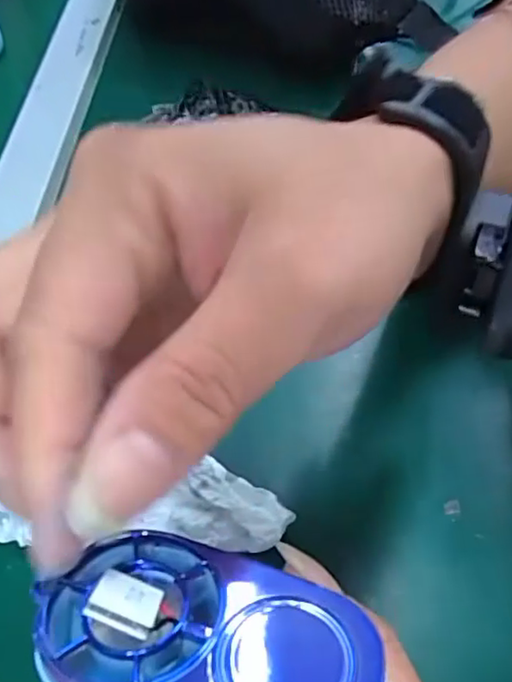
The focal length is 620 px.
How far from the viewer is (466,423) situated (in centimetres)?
25.6

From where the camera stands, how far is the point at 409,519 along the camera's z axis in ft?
0.841

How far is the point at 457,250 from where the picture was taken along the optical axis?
0.181 m

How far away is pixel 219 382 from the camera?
0.115m

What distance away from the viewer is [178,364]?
0.115 m

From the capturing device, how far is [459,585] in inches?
9.62

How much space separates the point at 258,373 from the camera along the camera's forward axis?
0.402ft

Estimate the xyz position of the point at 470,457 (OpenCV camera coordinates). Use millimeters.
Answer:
(93, 53, 256)

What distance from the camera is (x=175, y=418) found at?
0.113m

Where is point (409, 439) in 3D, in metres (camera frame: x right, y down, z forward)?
(0.067, 0.046, 0.260)

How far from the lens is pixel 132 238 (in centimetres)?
12.6

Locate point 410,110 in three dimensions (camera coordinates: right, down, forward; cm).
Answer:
(4.1, -5.8, 17.0)
